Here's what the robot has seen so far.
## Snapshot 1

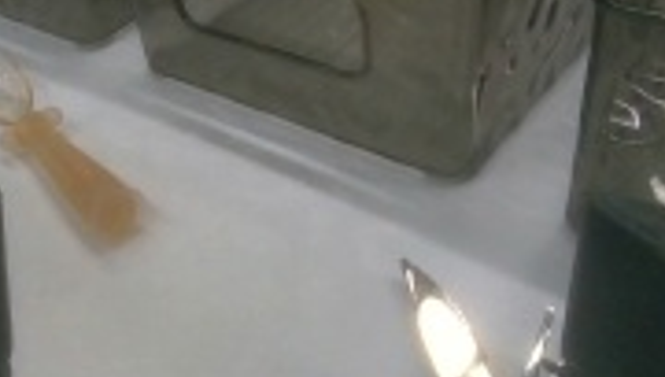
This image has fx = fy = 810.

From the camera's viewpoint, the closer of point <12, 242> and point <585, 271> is point <585, 271>.
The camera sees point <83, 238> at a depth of 26.0 centimetres.
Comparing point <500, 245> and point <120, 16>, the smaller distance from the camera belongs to point <500, 245>.
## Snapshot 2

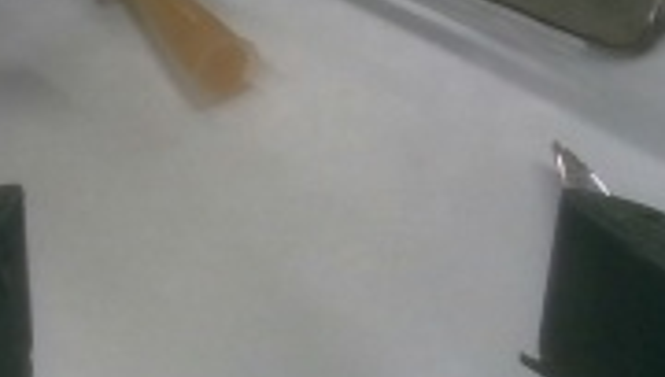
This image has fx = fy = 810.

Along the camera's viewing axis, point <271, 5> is 26.4 centimetres out.
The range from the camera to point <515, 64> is 23.5 centimetres.
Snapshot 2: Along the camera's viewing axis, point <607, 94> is 22.5 centimetres out.
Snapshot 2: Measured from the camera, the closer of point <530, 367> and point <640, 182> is point <530, 367>.
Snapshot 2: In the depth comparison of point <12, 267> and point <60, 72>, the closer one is point <12, 267>.
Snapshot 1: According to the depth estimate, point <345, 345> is 22.2 centimetres from the camera.
